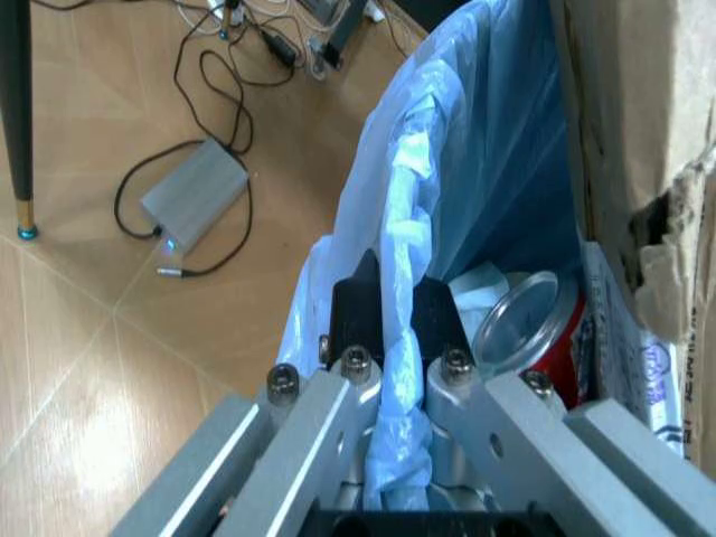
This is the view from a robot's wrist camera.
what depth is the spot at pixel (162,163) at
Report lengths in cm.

about 95.8 centimeters

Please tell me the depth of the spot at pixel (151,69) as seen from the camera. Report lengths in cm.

about 105.7 centimeters

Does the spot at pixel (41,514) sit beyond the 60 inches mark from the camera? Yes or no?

no

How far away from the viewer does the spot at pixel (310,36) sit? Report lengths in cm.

about 142.6 centimeters

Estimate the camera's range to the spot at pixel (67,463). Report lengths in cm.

about 65.4 centimeters

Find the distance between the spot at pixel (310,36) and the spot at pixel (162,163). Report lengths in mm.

about 749 millimeters

